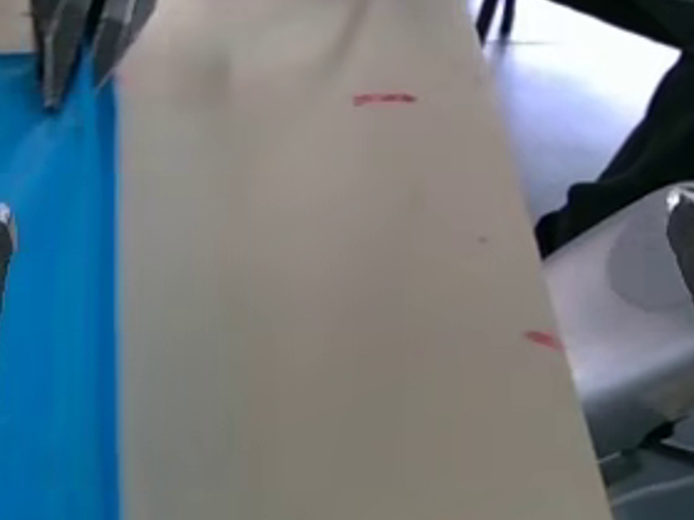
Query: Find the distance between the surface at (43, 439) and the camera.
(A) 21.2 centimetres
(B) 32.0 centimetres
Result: (A)
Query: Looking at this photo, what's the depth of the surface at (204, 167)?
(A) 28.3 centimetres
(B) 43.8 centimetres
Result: (A)
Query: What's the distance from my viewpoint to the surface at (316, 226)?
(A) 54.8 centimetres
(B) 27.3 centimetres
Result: (B)
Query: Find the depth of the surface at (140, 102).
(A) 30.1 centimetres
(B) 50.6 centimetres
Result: (A)
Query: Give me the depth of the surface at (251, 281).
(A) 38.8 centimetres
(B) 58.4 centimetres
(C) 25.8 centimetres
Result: (C)
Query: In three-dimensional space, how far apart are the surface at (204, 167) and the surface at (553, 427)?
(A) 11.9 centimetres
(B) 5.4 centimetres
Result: (A)
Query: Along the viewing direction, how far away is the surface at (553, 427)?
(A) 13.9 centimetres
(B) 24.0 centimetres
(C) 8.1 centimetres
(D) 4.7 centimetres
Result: (B)
